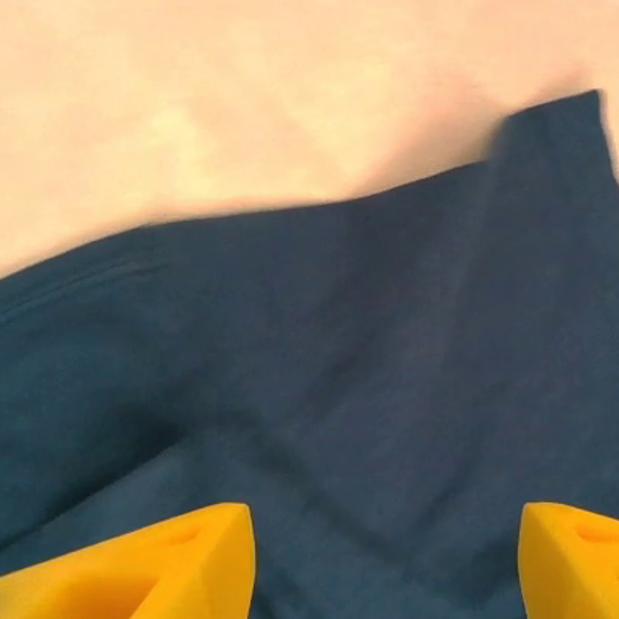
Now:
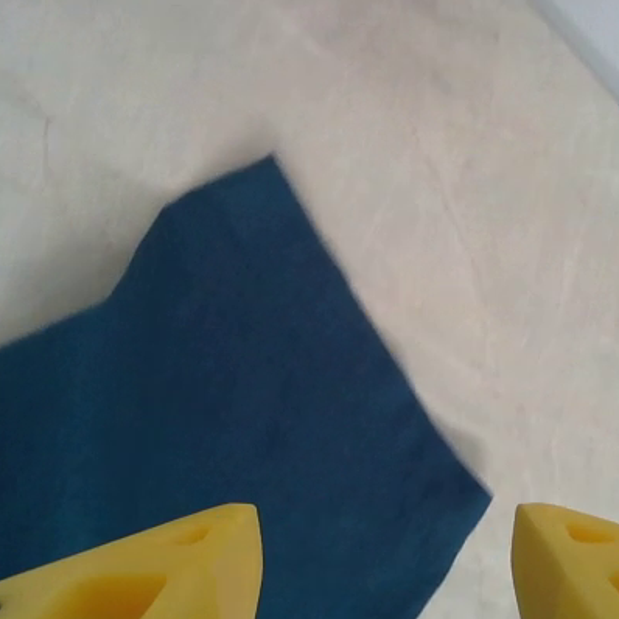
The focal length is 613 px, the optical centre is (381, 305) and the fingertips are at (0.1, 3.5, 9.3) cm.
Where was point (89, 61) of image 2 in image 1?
[474, 0]
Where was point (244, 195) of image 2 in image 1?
[564, 121]
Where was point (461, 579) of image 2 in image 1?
out of view
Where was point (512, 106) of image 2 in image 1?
out of view
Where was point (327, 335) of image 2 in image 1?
[606, 249]
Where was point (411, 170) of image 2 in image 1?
out of view
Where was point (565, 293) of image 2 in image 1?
out of view
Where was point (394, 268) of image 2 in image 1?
out of view
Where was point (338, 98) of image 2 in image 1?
out of view
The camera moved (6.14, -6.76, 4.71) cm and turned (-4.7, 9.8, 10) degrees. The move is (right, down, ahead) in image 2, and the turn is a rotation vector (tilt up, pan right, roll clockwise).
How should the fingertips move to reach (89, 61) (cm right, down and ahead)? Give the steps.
Same point in image 1: (474, 0)
Lens distortion: small
With the camera's turn undone = (474, 0) rotated by (4.7, -9.8, -10) degrees = (310, -67)
Parallax in x = 310 - 89 = 221 px
Pixels from centre = 310 - 381 = -71 px
Depth = (focal length · move right - pixels from centre · move ahead) / parallax = (613 · 6.14 - (-71) · 4.71) / 221 = (3763.82 - (-334.41)) / 221 = 4098.23 / 221 = 18.5 cm
Right of the camera ≈ -8.9 cm
Down from the camera ≈ -7.5 cm
Offset = (right, down, depth) - fingertips = (-8.9, -7.5, 18.5) - (0.1, 3.5, 9.3) = (-9.0, -11.0, 9.2) cm
Would the fingertips close on that exact spot? no
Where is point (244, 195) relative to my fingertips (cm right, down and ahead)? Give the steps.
Same point in image 1: (564, 121)
Lens distortion: small
With the camera's turn undone = (564, 121) rotated by (4.7, -9.8, -10) degrees = (420, 51)
Parallax in x = 420 - 244 = 176 px
Pixels from centre = 420 - 381 = 39 px
Depth = (focal length · move right - pixels from centre · move ahead) / parallax = (613 · 6.14 - 39 · 4.71) / 176 = (3763.82 - 183.69) / 176 = 3580.13 / 176 = 20.3 cm
Right of the camera = (x - centre x) · depth / focal length = (244 - 381) · 20.3 / 613 = -4.5 cm
Down from the camera = (y - centre y) · depth / focal length = (195 - 305) · 20.3 / 613 = -3.6 cm
Offset = (right, down, depth) - fingertips = (-4.5, -3.6, 20.3) - (0.1, 3.5, 9.3) = (-4.6, -7.1, 11.0) cm
Would the fingertips close on that exact spot? no
